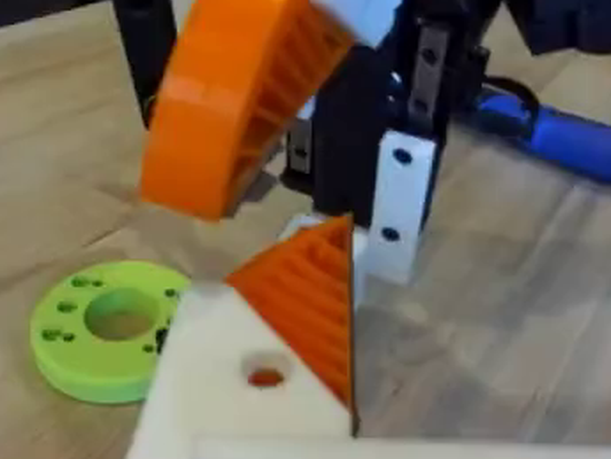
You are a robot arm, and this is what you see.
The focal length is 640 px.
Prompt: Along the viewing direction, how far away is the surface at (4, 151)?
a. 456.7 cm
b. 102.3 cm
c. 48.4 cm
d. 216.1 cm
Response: c. 48.4 cm

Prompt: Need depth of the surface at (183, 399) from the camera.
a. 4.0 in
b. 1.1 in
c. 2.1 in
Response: a. 4.0 in

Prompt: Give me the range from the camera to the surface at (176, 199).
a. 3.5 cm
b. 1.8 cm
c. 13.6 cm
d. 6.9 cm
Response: c. 13.6 cm

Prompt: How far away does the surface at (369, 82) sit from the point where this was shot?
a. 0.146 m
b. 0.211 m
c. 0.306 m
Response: b. 0.211 m

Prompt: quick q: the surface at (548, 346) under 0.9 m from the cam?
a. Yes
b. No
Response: a. Yes

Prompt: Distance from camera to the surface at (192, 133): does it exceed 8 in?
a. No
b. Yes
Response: a. No

